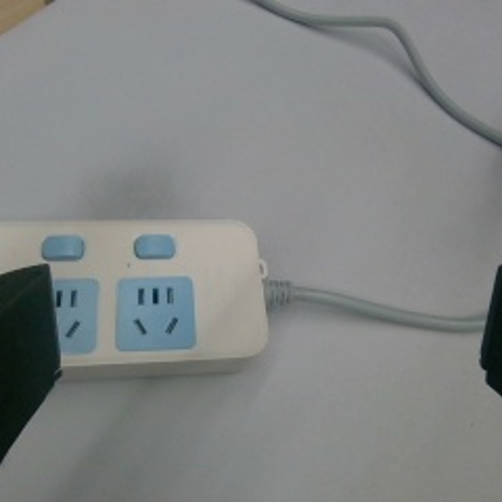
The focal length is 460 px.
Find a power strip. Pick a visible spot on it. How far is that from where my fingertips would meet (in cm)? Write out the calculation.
Where the fingertips would meet: at (266, 281), depth ≈ 11.4 cm
Power strip: at (157, 298), depth ≈ 20.6 cm
Forward = object depth - fingertip depth = 20.6 - 11.4 = 9.2 cm
Right of the fingertips ≈ -4.1 cm
Down from the fingertips ≈ 1.4 cm
Total distance = sqrt(forward^2 + right^2 + down^2) = sqrt(9.2^2 + (-4.1)^2 + 1.4^2) = 10.2 cm
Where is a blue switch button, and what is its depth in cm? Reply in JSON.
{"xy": [155, 245], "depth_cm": 21.6}
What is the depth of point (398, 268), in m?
0.264
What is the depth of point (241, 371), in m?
0.225
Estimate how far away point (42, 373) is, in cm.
8.4
